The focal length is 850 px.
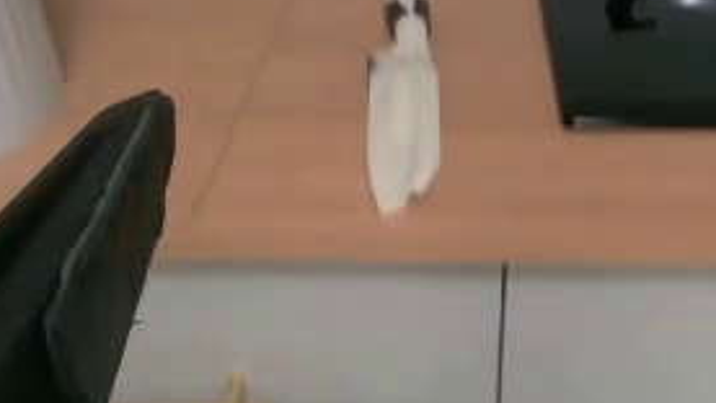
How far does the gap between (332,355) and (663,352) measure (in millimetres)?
197

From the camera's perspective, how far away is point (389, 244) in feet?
1.39

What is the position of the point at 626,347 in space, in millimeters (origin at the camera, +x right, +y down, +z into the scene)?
(157, 85, 484)

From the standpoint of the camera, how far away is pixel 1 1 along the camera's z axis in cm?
46.7

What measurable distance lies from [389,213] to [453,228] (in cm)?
3.4

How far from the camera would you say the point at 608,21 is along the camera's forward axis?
539 millimetres

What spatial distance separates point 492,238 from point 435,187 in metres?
0.04

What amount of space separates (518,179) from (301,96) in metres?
0.14

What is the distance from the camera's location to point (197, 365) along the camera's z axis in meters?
0.54

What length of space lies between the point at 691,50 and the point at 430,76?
17.3cm

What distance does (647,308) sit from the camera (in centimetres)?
45.9

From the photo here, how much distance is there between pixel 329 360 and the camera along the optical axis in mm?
529

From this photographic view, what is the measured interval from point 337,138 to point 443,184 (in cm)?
6.6

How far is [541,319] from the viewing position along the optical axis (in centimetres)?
47.4

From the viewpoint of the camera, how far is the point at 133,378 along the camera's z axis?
0.55 meters

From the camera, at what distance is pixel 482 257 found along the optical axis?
0.41 m

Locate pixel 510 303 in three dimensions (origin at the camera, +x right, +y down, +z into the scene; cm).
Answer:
(8.6, 5.6, 46.9)

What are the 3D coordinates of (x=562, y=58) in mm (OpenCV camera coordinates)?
(126, -89, 505)
